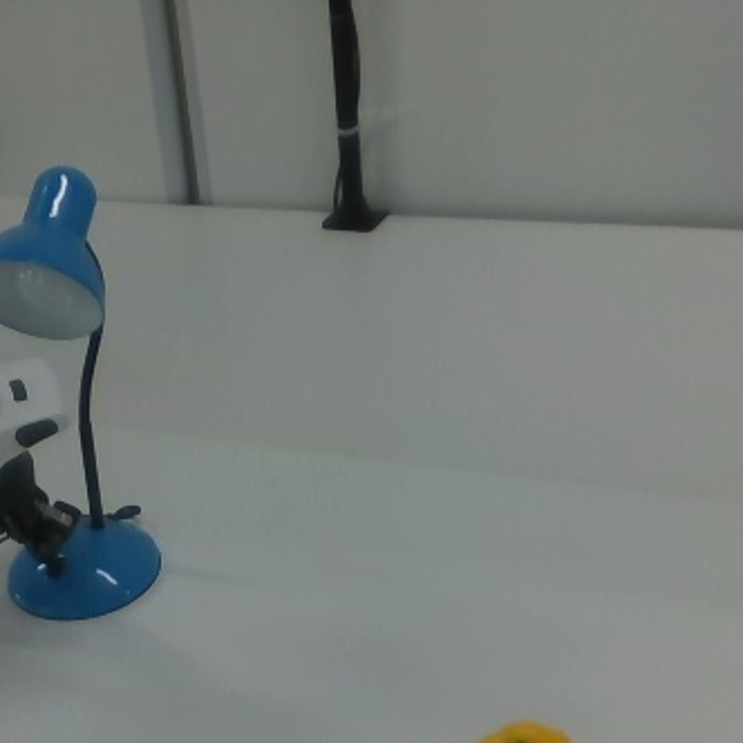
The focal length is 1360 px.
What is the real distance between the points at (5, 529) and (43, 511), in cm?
5.7
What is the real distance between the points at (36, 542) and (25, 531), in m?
0.026
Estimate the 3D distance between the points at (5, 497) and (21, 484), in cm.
1.7
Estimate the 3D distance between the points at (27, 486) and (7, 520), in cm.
4.4
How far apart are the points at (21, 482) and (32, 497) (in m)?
0.024
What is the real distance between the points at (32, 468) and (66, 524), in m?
0.054
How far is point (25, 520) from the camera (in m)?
1.109
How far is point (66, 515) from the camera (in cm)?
110.1
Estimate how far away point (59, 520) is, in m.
1.098
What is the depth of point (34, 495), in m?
1.085
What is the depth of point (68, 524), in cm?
109.9
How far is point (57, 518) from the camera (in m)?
1.098
